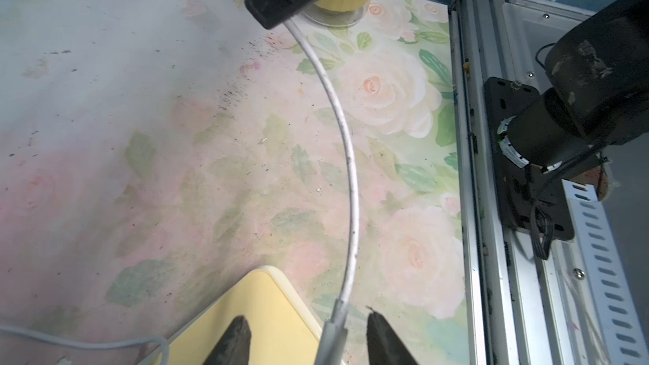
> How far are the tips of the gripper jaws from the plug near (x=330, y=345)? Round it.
1cm
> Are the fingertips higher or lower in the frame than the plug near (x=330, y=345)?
higher
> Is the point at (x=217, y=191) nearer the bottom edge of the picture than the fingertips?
no
